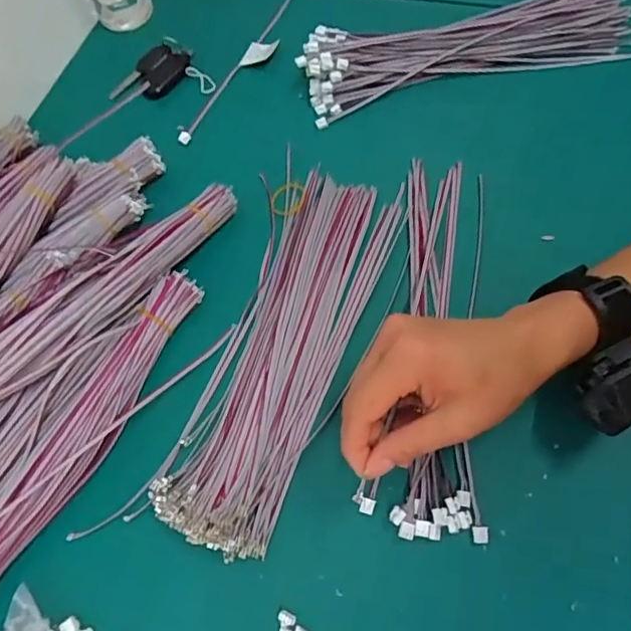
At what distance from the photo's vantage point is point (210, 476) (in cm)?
37.1

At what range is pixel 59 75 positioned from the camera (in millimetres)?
575

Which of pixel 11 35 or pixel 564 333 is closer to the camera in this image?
pixel 564 333

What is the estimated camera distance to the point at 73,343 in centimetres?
39.4

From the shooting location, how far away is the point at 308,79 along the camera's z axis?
0.522 meters

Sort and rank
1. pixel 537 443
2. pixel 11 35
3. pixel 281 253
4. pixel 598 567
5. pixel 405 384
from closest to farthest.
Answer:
1. pixel 405 384
2. pixel 598 567
3. pixel 537 443
4. pixel 281 253
5. pixel 11 35

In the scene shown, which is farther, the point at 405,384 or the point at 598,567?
the point at 598,567

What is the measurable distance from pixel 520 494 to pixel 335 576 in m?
0.129

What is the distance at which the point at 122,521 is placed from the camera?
384 mm

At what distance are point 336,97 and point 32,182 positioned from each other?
26.7 cm

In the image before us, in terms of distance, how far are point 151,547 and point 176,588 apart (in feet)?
0.104

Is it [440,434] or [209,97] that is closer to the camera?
[440,434]

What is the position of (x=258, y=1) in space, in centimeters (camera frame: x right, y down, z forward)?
(-6.4, -35.7, 63.8)

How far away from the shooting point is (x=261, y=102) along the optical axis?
0.541 metres

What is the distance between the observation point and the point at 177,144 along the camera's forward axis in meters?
0.529

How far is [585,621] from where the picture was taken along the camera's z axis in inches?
12.71

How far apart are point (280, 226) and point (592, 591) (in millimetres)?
337

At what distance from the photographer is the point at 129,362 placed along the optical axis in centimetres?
41.2

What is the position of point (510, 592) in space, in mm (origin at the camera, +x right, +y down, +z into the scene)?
(117, 166, 336)

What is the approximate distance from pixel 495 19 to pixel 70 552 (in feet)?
1.879

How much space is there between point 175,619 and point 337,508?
120mm

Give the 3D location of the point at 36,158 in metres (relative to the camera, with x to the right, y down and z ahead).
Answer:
(-0.238, -0.135, 0.490)

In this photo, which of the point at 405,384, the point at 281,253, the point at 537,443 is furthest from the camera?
the point at 281,253
